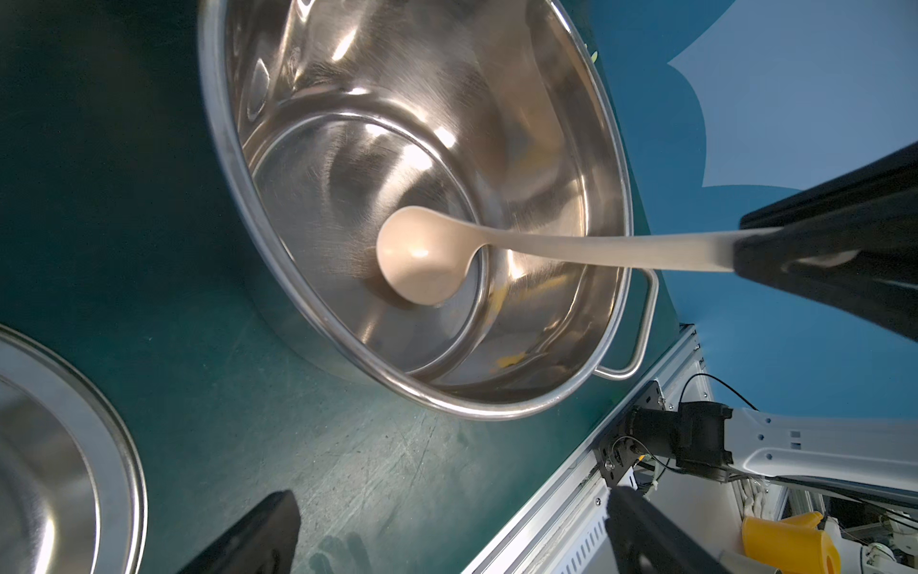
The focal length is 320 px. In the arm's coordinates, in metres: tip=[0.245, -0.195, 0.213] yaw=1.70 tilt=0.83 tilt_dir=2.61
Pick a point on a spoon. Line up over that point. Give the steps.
Spoon: pixel (428, 246)
Going straight down, the gripper lands at: (316, 405)
Error right in the picture ≈ 0.068 m
Error up in the picture ≈ 0.120 m
Picture right, in the arm's axes = (cos(yaw), sin(yaw)) = (cos(1.70), sin(1.70)) = (-0.129, 0.992)
Picture up, in the arm's axes = (-sin(yaw), cos(yaw)) = (-0.992, -0.129)
Move = error right × picture right + error up × picture up = 0.068 × (-0.129, 0.992) + 0.120 × (-0.992, -0.129) = (-0.128, 0.052) m
Target = tip + move = (0.245, -0.195) + (-0.128, 0.052) = (0.117, -0.143) m
Length of the move = √((-0.128)² + 0.052²) = 0.138 m
Lined up before moving (within 0.02 m)? 0.138 ≥ 0.02, so no
